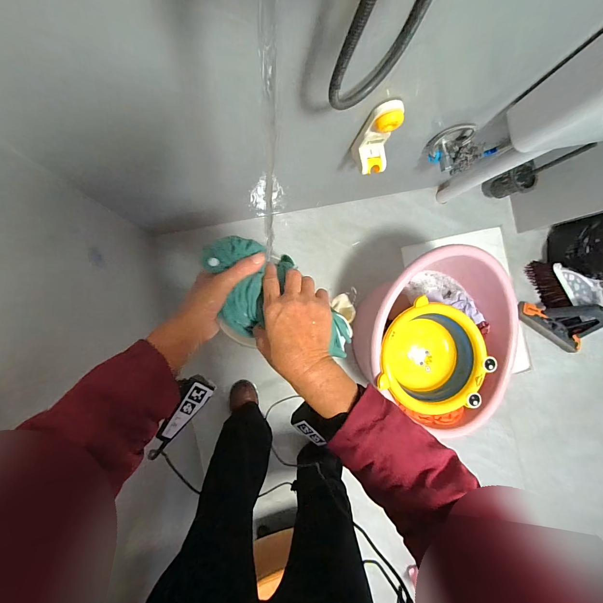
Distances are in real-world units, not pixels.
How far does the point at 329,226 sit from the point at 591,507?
1.480m

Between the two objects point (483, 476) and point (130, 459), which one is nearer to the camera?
point (130, 459)

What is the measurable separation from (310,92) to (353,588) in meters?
0.845

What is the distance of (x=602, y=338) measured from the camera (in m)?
1.177

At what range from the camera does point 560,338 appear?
3.770ft

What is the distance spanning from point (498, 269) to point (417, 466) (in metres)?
0.717

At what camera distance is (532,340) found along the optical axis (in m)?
1.170

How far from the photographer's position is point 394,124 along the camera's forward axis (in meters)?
0.556

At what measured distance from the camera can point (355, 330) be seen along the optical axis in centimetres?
112.9

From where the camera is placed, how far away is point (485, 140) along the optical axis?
721 millimetres

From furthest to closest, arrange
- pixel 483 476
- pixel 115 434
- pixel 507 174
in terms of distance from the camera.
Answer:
pixel 483 476 → pixel 507 174 → pixel 115 434

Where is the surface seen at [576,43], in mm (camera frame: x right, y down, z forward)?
(461, -432, 508)

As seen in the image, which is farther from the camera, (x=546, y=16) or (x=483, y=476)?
(x=483, y=476)

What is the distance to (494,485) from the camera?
3.826 feet

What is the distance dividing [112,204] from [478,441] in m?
1.444

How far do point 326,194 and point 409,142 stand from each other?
0.970 ft

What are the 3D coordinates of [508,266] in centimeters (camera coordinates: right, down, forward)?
(82.3, -14.1, 121.0)

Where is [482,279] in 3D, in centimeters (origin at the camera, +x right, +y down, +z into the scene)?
(53.9, -6.7, 90.4)

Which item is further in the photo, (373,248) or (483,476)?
(483,476)

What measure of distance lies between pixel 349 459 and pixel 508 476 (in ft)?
4.151

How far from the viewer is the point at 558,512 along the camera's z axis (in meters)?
1.149

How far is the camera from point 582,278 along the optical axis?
107.1 cm

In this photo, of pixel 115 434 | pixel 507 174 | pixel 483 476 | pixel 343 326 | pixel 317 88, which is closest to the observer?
pixel 115 434
